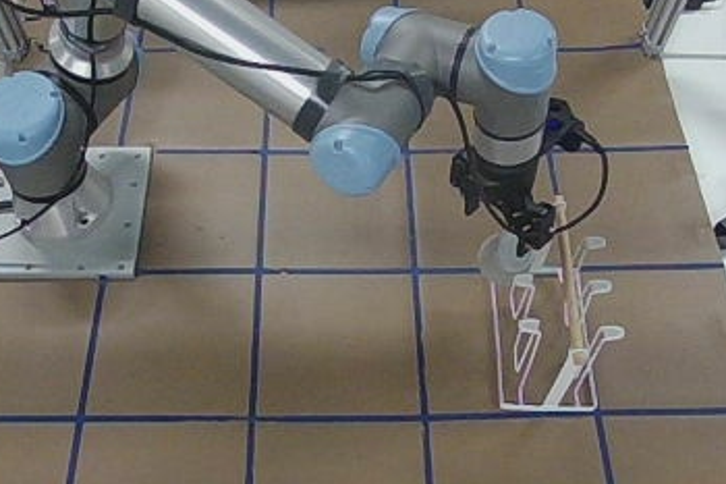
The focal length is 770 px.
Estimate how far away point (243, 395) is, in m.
1.079
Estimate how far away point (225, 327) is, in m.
1.130
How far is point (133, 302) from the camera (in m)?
1.153
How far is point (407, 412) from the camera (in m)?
1.060
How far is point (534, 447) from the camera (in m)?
1.034
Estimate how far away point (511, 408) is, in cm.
106.2
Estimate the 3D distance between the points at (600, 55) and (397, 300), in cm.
64.5
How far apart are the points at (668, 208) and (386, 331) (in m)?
0.510
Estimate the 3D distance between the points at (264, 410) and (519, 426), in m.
0.353
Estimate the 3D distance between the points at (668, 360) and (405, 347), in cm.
37.5
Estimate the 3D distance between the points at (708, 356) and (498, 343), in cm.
29.9
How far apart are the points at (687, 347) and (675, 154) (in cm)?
36.5
